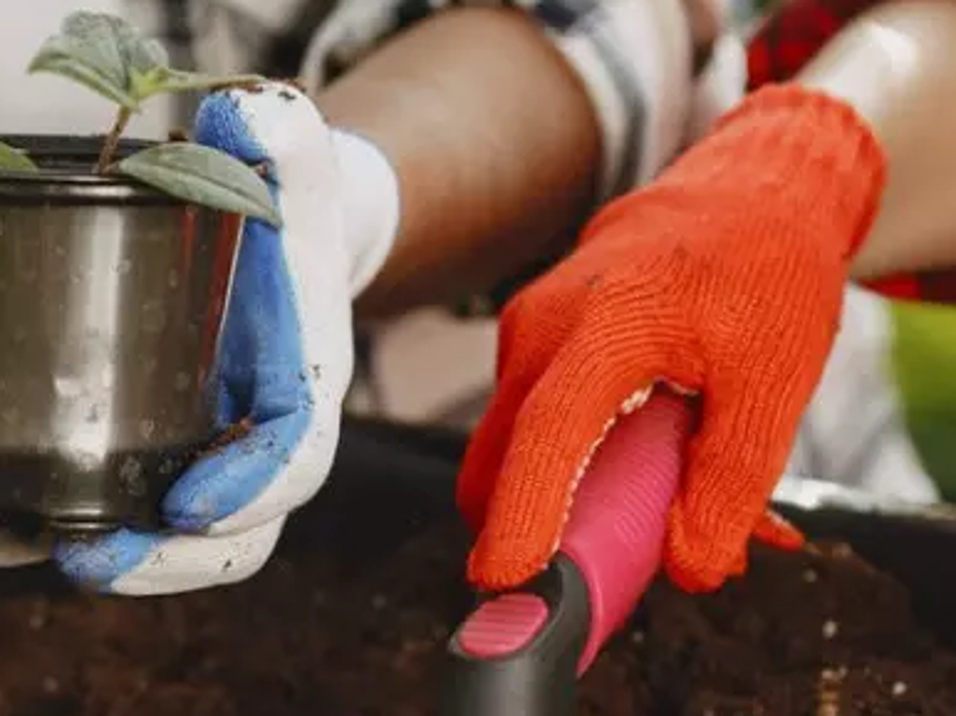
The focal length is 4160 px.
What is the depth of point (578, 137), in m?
1.368
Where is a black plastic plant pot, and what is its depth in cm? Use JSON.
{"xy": [33, 335], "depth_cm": 101.7}
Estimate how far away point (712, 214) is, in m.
1.202
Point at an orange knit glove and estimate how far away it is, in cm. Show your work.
Location: (679, 328)
Opposite edges: (496, 585), (853, 110)
Apparent size = √((853 − 496)² + (585 − 110)²) = 594 px
Real size ≈ 16.8 cm
Distance from the camera = focal length × real size ÷ apparent size = 4160 × 16.8 ÷ 594 = 117.7 cm
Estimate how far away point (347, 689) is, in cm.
125.5
